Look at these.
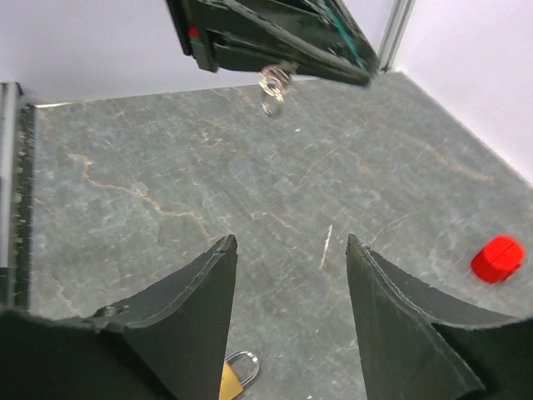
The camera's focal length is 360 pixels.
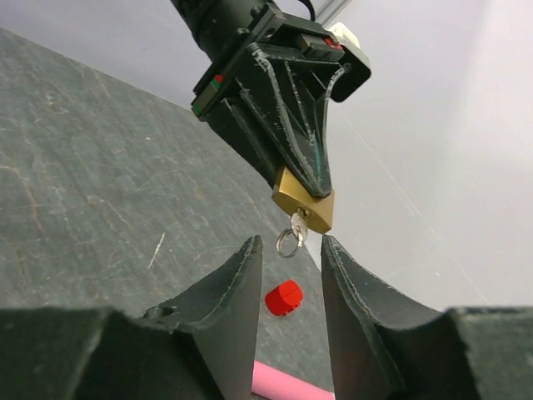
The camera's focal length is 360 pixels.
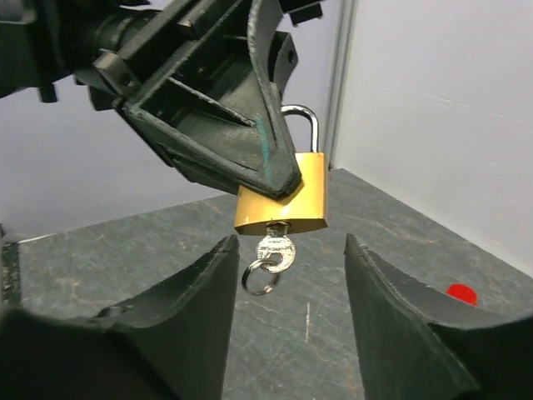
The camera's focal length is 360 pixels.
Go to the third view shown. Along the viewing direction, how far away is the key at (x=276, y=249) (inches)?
5.2
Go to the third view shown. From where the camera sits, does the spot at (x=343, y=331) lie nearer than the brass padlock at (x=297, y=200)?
No
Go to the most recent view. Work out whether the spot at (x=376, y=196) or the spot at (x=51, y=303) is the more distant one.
spot at (x=376, y=196)
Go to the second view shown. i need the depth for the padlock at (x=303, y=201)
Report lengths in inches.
7.2
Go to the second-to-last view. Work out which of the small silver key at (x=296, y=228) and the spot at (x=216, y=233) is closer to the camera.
small silver key at (x=296, y=228)
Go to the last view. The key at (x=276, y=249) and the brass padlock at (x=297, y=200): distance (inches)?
0.8
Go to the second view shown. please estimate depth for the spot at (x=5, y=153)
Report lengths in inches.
15.8
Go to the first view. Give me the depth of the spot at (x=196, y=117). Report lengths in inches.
23.1
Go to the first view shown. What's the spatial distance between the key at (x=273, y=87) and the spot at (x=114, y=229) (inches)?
12.8
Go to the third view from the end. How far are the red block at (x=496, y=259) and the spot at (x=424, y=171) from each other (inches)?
7.4
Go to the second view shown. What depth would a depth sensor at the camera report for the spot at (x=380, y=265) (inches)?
27.5
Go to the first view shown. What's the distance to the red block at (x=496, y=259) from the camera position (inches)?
16.0
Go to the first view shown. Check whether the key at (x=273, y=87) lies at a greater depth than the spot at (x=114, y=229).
No
